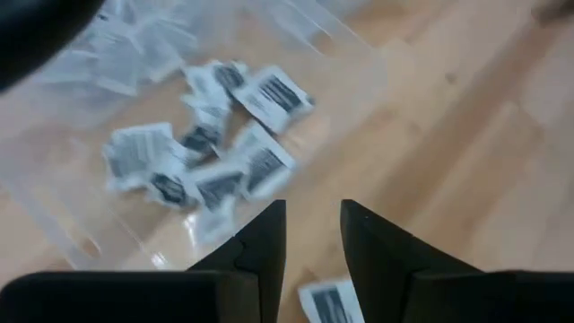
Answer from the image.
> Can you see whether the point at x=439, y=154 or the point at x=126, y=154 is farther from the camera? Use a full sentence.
Ranking the point at x=439, y=154 and the point at x=126, y=154 by depth, the farther comes out as the point at x=439, y=154.
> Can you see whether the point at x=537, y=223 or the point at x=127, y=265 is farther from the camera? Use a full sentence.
Ranking the point at x=537, y=223 and the point at x=127, y=265 by depth, the farther comes out as the point at x=537, y=223.
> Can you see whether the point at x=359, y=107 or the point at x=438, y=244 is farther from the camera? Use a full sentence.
Ranking the point at x=359, y=107 and the point at x=438, y=244 by depth, the farther comes out as the point at x=359, y=107.
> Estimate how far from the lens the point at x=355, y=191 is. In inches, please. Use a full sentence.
From where the picture was taken, the point at x=355, y=191 is about 9.3 in away.
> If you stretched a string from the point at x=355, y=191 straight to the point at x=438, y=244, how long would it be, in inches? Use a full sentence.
The Euclidean distance from the point at x=355, y=191 to the point at x=438, y=244 measures 3.0 in.
